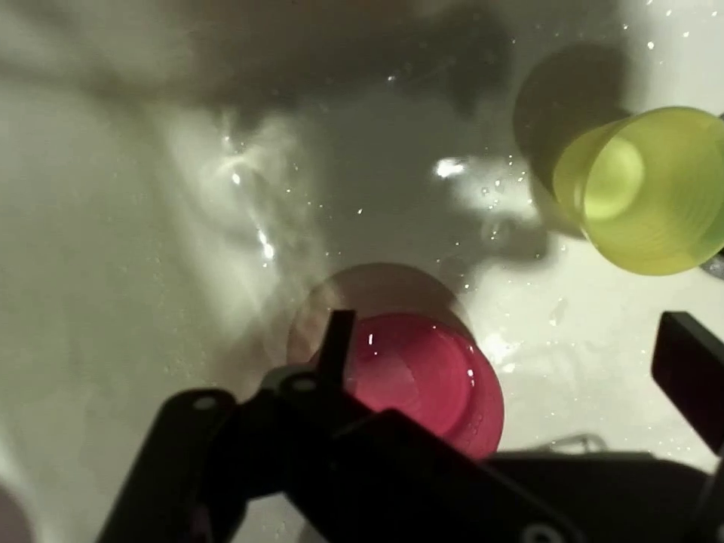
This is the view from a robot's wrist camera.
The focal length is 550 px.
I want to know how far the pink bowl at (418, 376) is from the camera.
33.3 centimetres
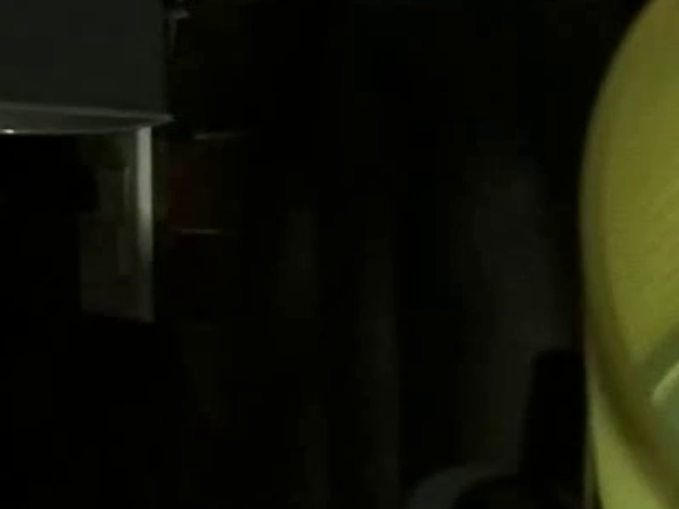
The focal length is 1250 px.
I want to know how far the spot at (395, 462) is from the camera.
33.0 centimetres
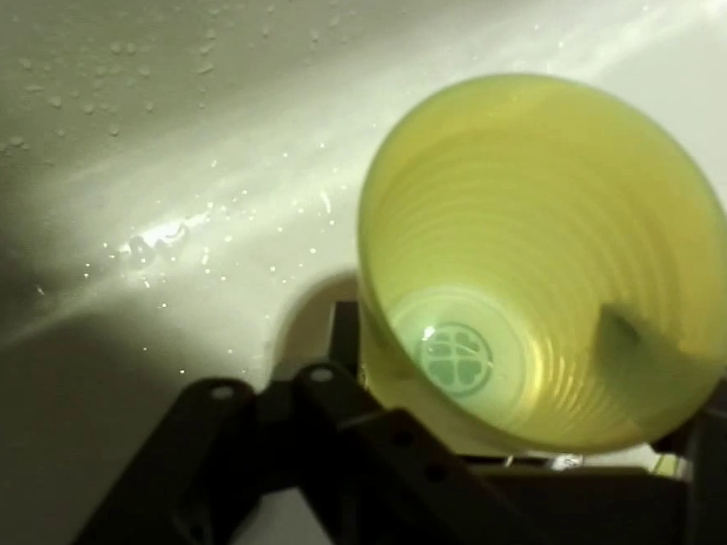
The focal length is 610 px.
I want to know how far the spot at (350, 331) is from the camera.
14.3 centimetres
